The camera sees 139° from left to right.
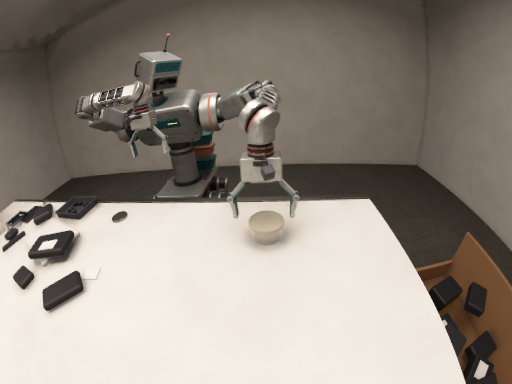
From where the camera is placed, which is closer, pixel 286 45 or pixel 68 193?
pixel 286 45

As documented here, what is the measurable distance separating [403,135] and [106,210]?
3.628 meters

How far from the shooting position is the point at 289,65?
93.13 inches

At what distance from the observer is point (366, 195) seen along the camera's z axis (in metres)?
0.763

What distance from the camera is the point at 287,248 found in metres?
0.561

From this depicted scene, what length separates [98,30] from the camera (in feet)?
6.658

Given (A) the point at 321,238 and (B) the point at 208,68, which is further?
(B) the point at 208,68

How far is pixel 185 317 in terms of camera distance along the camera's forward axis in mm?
380

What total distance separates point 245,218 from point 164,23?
10.088ft

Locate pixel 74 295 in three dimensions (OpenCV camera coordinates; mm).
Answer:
(-500, 285, 379)

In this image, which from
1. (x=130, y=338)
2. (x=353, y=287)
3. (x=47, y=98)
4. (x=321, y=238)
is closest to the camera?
(x=130, y=338)

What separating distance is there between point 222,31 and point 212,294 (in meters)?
2.923

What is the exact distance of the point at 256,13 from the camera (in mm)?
2035

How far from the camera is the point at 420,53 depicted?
198.2 centimetres

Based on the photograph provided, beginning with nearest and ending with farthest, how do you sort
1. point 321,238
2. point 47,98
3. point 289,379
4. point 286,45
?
point 289,379, point 321,238, point 286,45, point 47,98

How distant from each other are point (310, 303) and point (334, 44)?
9.636 ft

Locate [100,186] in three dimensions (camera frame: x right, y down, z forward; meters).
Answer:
(-2.556, -0.090, 2.820)

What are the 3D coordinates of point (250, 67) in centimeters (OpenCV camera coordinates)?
(-7.1, -161.3, 241.1)

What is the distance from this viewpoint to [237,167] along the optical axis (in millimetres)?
3019

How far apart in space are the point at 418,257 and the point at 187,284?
5.397ft

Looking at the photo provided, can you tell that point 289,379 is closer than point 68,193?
Yes

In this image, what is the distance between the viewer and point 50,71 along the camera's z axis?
226.4 centimetres

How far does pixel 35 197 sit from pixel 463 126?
6.847 meters
